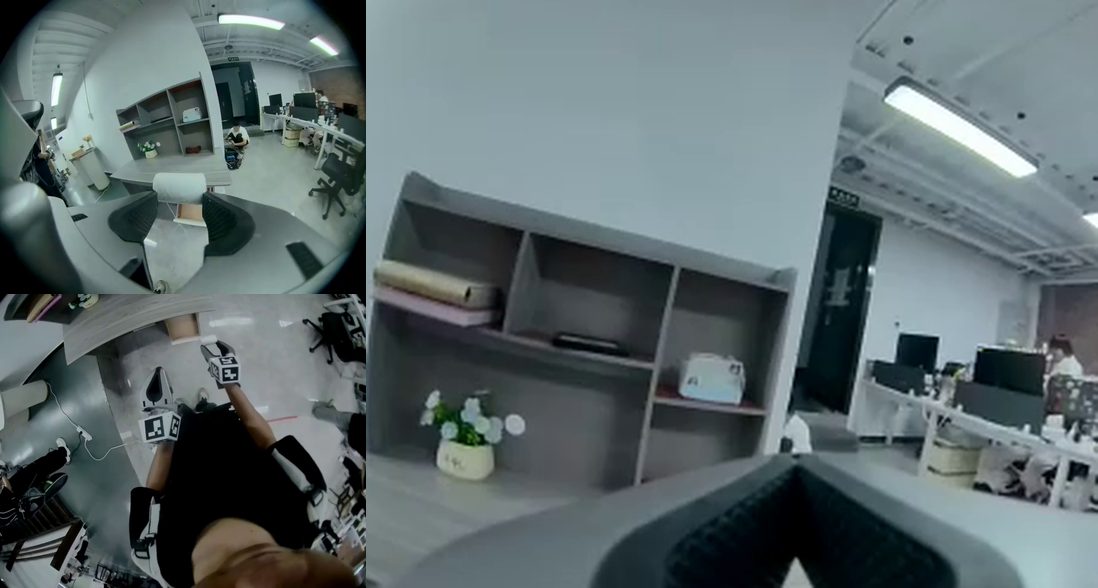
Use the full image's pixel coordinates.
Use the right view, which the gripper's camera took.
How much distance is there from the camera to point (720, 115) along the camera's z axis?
0.874 m

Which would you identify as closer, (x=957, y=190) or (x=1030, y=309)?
(x=957, y=190)

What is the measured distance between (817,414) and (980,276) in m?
3.062

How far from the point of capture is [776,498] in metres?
0.096

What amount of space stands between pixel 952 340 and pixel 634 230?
469.6 cm

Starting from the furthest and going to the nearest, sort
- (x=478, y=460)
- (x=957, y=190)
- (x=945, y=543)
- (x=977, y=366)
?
1. (x=957, y=190)
2. (x=977, y=366)
3. (x=478, y=460)
4. (x=945, y=543)

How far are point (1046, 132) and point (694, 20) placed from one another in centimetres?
272.9

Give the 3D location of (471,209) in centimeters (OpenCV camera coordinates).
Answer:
(-54.8, -17.0, 67.4)

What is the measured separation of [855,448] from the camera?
3.523 meters

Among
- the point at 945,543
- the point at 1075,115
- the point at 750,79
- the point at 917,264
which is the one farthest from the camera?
the point at 917,264

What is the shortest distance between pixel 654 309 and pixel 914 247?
4.216 meters

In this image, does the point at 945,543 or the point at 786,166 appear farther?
the point at 786,166

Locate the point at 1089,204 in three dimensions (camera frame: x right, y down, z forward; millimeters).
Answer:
(3616, -925, 2507)

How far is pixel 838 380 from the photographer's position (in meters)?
4.149

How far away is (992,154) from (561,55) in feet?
7.682

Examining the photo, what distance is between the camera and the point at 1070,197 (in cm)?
242.9

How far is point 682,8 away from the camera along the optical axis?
0.851 meters

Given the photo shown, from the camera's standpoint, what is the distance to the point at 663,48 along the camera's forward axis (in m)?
0.840

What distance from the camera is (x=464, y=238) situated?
0.729m

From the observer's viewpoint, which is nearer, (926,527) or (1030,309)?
(926,527)

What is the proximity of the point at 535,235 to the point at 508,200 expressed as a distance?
6.42 inches

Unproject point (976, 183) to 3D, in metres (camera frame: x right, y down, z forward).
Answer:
(2.448, -1.138, 3.012)

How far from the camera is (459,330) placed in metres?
0.738
